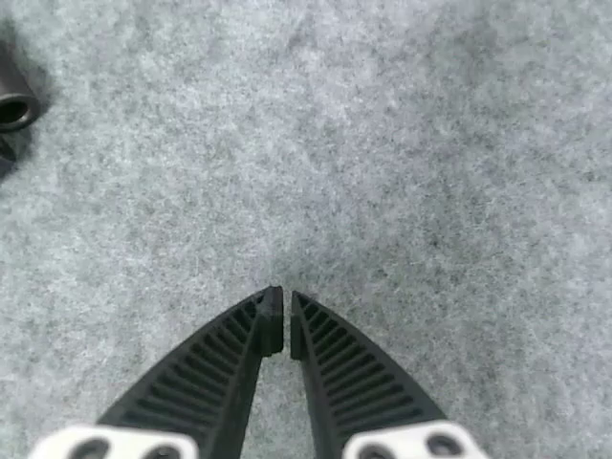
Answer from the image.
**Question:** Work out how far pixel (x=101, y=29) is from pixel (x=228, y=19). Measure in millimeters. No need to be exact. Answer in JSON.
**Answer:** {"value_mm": 43}

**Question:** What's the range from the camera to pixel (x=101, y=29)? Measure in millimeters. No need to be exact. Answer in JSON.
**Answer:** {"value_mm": 147}

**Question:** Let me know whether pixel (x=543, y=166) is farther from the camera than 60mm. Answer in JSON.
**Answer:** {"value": true}

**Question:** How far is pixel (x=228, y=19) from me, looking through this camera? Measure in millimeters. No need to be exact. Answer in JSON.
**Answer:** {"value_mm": 149}

